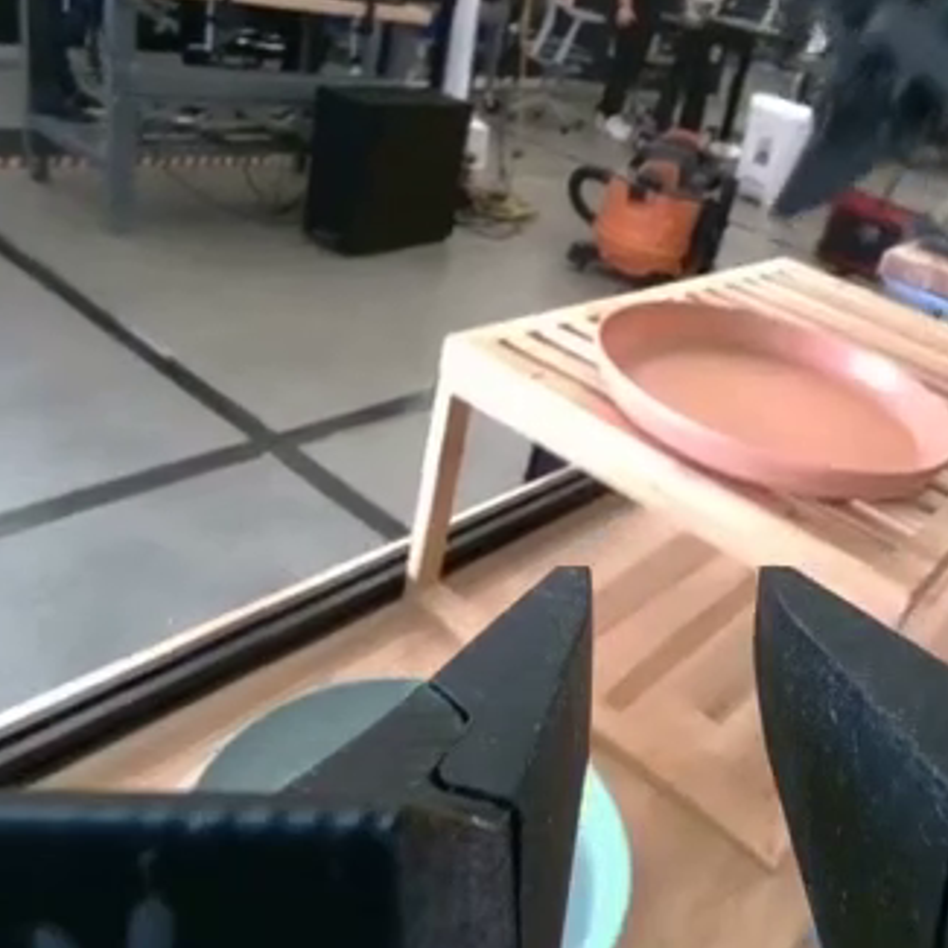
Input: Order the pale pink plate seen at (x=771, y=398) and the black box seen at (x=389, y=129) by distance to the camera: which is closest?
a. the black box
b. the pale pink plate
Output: b
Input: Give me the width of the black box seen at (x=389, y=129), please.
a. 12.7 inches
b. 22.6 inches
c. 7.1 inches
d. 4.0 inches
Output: b
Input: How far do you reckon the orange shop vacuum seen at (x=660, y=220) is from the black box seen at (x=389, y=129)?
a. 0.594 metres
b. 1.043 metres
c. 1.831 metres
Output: b
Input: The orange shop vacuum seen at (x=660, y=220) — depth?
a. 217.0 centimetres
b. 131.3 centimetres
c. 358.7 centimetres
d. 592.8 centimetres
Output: c
